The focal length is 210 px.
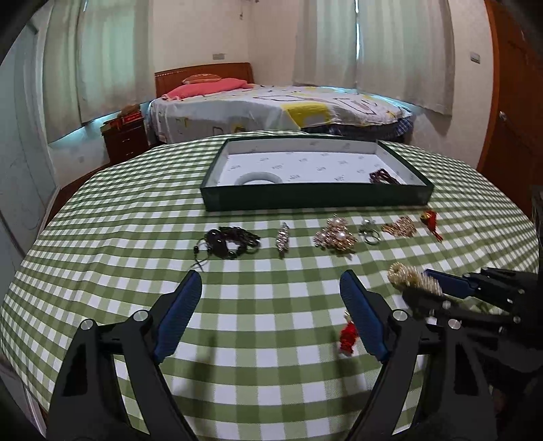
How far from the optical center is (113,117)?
1541mm

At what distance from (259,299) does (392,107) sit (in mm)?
1685

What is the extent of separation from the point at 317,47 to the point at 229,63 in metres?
1.272

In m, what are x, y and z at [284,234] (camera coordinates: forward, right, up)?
(0.212, 0.013, -0.015)

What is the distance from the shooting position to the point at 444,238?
7.89 inches

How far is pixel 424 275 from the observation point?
0.462 feet

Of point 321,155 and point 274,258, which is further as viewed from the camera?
point 321,155

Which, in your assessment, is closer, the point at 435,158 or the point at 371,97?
the point at 435,158

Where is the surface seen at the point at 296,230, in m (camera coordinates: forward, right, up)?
(0.226, 0.026, -0.012)

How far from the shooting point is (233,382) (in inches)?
4.12

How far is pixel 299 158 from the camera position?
0.384m

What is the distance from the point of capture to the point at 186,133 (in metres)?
1.163

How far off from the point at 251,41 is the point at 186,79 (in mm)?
1179

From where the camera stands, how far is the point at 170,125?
1355 millimetres

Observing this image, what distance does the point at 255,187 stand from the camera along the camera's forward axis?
23.5 centimetres

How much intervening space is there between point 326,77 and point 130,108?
197.0 centimetres

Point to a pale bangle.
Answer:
(260, 177)

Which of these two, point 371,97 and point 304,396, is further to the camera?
point 371,97
